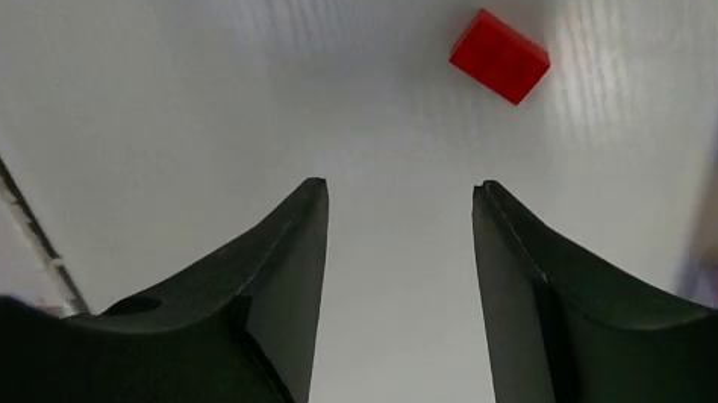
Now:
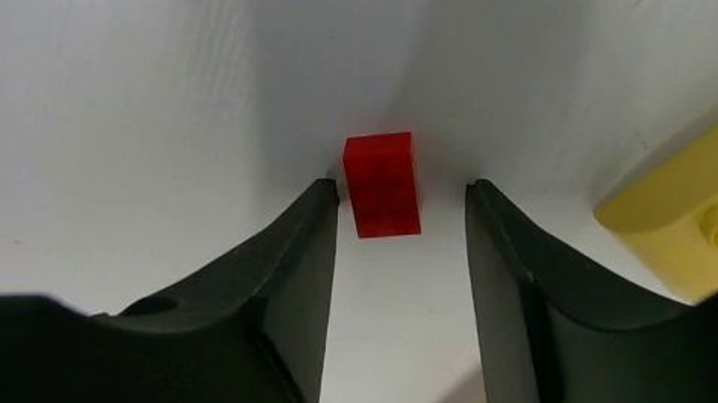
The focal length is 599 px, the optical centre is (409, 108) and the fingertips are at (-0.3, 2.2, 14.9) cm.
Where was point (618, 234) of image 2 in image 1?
out of view
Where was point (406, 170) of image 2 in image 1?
[525, 51]
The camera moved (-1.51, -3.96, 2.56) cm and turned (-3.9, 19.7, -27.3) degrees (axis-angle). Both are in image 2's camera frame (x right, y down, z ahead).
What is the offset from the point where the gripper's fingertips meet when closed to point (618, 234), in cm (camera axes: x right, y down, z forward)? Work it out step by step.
In image 1: out of view, so can't triangulate
Estimated depth ≈ 14.3 cm
Right of the camera = (x - centre x) × depth / focal length = (618 - 409) × 14.3 / 599 = 5.0 cm
Down from the camera = (y - centre y) × depth / focal length = (234 - 108) × 14.3 / 599 = 3.0 cm
Offset = (right, down, depth) - fingertips = (5.0, 3.0, 14.3) - (-0.3, 2.2, 14.9) = (5.3, 0.8, -0.6) cm
Between the fingers? no
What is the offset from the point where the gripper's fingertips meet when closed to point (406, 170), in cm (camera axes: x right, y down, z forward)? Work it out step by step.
In image 1: (525, 51)
Lens distortion: small
Without the rotation = (525, 51) rotated by (3.9, -19.7, 27.3) degrees = (348, 23)
Shift in y = 23 - 170 = -147 px
Pixels from centre = 23 - 108 = -85 px
Depth = (focal length × move down - pixels from centre × move ahead) / shift = (599 × (-3.96) - (-85) × 2.56) / (-147) = (-2372.04 - (-217.6)) / (-147) = -2154.44 / (-147) = 14.7 cm
Right of the camera = (x - centre x) × depth / focal length = (406 - 409) × 14.7 / 599 = -0.1 cm
Down from the camera = (y - centre y) × depth / focal length = (170 - 108) × 14.7 / 599 = 1.5 cm
Offset = (right, down, depth) - fingertips = (-0.1, 1.5, 14.7) - (-0.3, 2.2, 14.9) = (0.2, -0.7, -0.2) cm
Between the fingers? yes
